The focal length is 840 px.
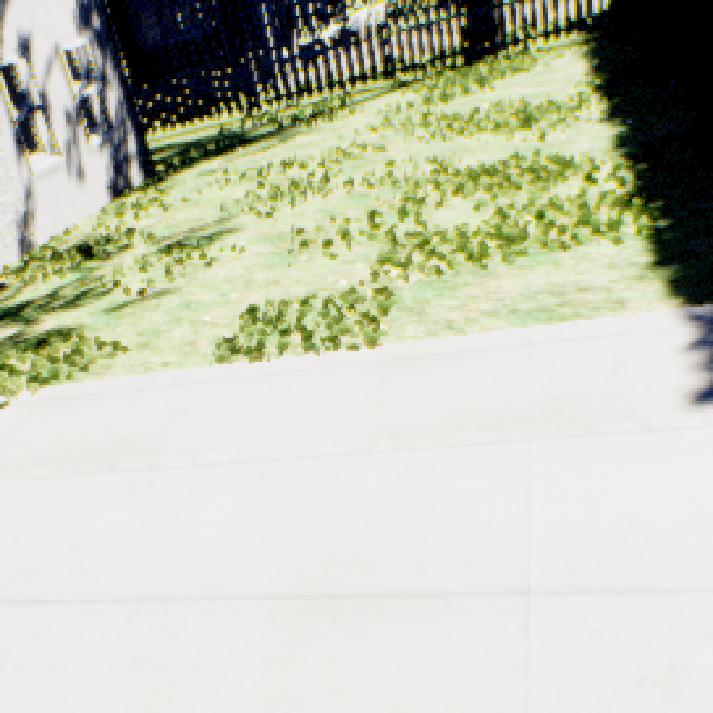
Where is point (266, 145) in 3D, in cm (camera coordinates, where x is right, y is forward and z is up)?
(-183, 1680, 398)

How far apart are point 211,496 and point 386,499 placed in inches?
40.6

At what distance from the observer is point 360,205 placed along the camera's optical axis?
10.4 meters

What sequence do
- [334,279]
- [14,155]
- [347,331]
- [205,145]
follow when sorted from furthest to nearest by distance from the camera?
[205,145] → [14,155] → [334,279] → [347,331]

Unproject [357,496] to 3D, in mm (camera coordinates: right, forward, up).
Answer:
(-5, 4305, -742)

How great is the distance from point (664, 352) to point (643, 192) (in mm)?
3335

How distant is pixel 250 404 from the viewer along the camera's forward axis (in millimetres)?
5640

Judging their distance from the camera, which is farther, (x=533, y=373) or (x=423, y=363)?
(x=423, y=363)

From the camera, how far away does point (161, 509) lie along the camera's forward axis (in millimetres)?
4555

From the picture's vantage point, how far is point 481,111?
14.6 metres

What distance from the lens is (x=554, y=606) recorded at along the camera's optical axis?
3.29 meters

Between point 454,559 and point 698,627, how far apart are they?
1008 mm

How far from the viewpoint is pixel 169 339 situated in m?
7.32

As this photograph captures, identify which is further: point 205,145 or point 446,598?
point 205,145

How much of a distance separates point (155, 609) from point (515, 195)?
663cm

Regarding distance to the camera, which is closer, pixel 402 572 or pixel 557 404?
pixel 402 572

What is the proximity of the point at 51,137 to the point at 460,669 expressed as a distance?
40.6 ft

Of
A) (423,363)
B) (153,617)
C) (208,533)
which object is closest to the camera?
(153,617)

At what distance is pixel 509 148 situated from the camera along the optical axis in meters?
11.5

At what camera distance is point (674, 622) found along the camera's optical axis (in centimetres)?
311

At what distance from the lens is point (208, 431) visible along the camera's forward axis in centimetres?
539

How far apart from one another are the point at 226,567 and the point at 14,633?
1063mm

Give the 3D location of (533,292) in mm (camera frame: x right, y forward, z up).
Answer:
(1285, 6558, 434)
